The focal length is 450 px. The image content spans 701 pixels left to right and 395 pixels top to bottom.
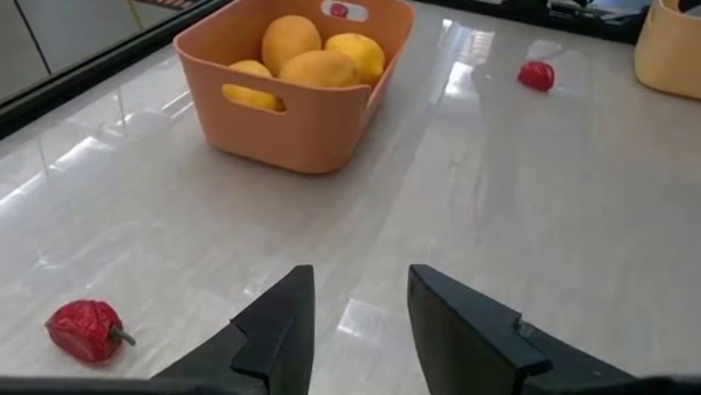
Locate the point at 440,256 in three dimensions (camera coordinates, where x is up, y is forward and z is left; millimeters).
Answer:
(-39, 297, -59)

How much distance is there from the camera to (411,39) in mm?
581

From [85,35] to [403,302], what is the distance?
9.721 feet

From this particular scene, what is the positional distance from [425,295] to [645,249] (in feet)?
0.995

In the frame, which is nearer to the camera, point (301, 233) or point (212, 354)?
point (212, 354)

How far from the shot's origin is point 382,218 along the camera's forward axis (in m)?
0.320

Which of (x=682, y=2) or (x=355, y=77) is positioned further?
(x=682, y=2)

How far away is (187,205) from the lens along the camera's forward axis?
0.304 meters

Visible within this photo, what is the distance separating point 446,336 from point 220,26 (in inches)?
13.89

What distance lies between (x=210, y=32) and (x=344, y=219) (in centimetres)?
18.7

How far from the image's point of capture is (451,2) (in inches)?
27.17

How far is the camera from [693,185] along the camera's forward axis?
39.5 centimetres

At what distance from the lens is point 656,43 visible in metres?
0.503

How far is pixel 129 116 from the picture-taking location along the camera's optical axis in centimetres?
38.0

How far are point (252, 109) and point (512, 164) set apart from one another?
8.80 inches

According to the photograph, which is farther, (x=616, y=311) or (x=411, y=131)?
(x=411, y=131)

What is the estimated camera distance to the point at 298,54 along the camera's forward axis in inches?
15.73

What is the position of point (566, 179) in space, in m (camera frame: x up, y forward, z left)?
(0.015, 0.382, -0.179)

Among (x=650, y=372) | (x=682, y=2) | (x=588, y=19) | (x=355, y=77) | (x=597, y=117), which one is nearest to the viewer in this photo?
(x=650, y=372)

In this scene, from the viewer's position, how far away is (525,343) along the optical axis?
6.9 centimetres

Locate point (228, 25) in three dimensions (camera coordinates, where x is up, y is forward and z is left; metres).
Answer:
(0.146, 0.378, 0.104)

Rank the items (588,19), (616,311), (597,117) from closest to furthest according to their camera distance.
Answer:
(616,311)
(597,117)
(588,19)

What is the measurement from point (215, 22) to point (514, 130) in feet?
0.940
